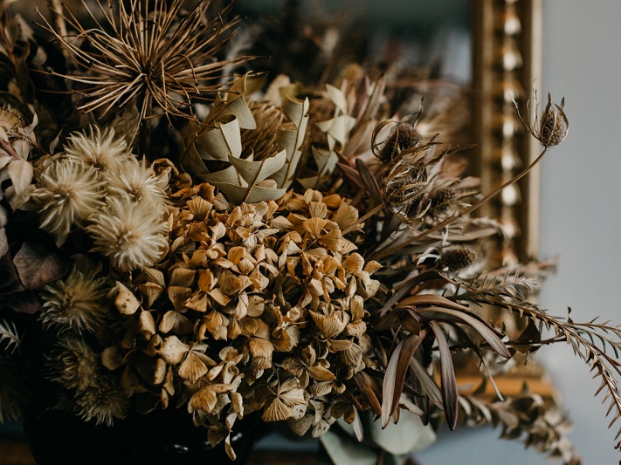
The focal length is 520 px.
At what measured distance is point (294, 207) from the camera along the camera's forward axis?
41 centimetres

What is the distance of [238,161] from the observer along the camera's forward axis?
385 mm

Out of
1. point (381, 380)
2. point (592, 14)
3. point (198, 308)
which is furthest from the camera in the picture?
point (592, 14)

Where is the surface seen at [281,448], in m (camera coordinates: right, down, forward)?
(-0.04, 0.33, 0.78)

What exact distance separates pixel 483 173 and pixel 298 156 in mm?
437

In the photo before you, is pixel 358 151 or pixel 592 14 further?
pixel 592 14

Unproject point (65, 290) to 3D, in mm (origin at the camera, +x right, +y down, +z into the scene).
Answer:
(-168, 40, 358)

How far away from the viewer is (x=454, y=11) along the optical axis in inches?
29.9

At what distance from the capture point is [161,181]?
0.38m

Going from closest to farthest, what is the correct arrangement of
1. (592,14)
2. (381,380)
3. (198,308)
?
(198,308) → (381,380) → (592,14)

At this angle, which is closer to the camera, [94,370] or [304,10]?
[94,370]

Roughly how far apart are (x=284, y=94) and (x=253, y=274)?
0.63 ft

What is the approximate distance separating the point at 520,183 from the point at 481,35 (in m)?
0.22

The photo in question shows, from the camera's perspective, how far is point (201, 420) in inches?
14.3

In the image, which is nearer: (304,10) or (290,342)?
(290,342)

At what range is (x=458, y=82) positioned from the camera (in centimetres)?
78

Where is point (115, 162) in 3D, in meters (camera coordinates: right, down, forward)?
(-0.14, -0.05, 0.37)

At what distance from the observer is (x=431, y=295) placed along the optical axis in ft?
1.31

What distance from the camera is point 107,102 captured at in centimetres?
41

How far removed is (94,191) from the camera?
36cm

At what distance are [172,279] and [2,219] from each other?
0.12m

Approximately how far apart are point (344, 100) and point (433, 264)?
0.16m

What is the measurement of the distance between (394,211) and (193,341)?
0.17 meters
